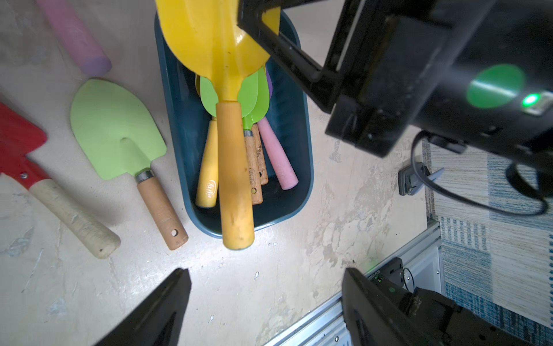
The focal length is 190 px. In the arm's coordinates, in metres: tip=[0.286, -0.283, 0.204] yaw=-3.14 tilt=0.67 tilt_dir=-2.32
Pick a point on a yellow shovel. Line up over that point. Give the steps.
Yellow shovel: pixel (208, 42)
Going straight down, the gripper lands at: (237, 246)
Offset right in the picture ~ -0.022 m
Offset up in the picture ~ 0.118 m
Picture right, in the arm's axes = (cos(yaw), sin(yaw)) = (cos(-3.14), sin(-3.14)) = (-1.000, -0.002)
Picture up, in the arm's axes = (-sin(yaw), cos(yaw)) = (0.002, -1.000)
Move = offset right * picture right + offset up * picture up = -0.022 * (-1.000, -0.002) + 0.118 * (0.002, -1.000) = (0.022, -0.118) m
Target = tip + move = (0.286, -0.283) + (0.022, -0.118) = (0.308, -0.401) m
Length of the move = sqrt(0.022**2 + (-0.118)**2) = 0.120 m
Lined up to begin with (within 0.02 m)? 0.120 >= 0.02, so no
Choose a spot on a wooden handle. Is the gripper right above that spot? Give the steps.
Wooden handle: pixel (100, 240)
Going straight down, the gripper lands at: (237, 246)
Offset right in the picture ~ -0.095 m
Offset up in the picture ~ -0.012 m, ignoring height (the point only appears above the landing spot because of the viewpoint)
Picture right, in the arm's axes = (cos(yaw), sin(yaw)) = (cos(-3.14), sin(-3.14)) = (-1.000, -0.002)
Picture up, in the arm's axes = (-sin(yaw), cos(yaw)) = (0.002, -1.000)
Move = offset right * picture right + offset up * picture up = -0.095 * (-1.000, -0.002) + (-0.012) * (0.002, -1.000) = (0.095, 0.012) m
Target = tip + move = (0.286, -0.283) + (0.095, 0.012) = (0.381, -0.271) m
Length of the move = sqrt(0.095**2 + 0.012**2) = 0.096 m
Lined up (within 0.02 m)? 0.096 >= 0.02, so no
